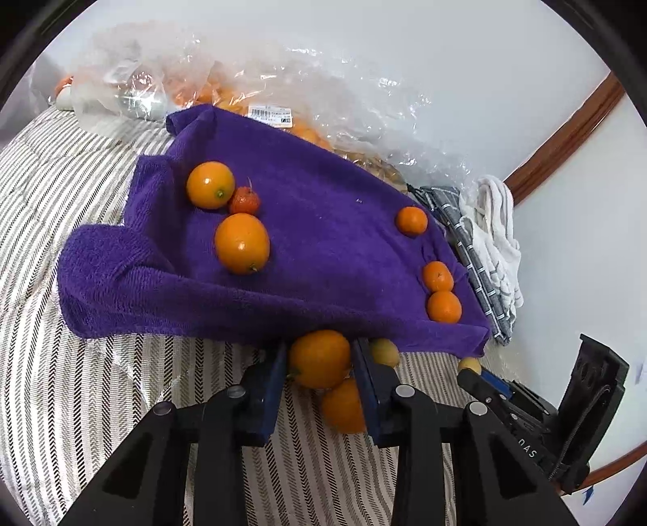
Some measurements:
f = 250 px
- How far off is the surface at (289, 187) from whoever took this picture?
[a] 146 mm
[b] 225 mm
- b
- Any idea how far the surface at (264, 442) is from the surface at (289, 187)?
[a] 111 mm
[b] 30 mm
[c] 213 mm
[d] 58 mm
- c
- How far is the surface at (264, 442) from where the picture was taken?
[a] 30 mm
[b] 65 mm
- b
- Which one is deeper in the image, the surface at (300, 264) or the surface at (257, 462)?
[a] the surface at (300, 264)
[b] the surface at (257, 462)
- a
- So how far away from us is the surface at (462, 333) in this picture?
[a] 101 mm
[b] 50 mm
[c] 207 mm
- c
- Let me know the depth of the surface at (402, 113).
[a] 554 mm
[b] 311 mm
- b
